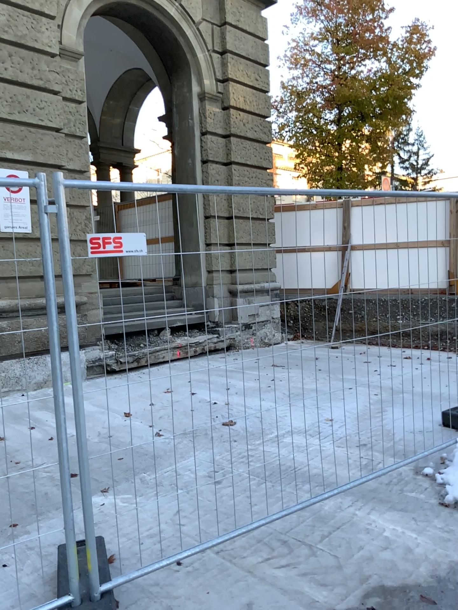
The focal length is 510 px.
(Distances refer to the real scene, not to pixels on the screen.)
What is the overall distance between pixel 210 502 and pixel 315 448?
3.69ft

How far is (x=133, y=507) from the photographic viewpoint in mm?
3287

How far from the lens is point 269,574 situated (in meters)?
2.52

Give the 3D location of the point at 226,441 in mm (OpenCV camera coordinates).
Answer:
(-12, 1220, 4324)

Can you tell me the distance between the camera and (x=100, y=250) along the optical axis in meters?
2.21

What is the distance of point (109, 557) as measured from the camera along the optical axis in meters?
2.72

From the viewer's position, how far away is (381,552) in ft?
8.71

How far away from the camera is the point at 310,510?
314cm

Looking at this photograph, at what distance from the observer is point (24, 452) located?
438 cm

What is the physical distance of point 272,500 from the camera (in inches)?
131

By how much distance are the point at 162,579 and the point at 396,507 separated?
1492 millimetres

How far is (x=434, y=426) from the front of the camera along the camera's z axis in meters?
4.27

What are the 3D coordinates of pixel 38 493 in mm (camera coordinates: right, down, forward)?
(-1363, 1401, 3629)

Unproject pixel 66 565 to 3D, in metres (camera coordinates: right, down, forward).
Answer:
(-0.70, 1.15, 2.19)
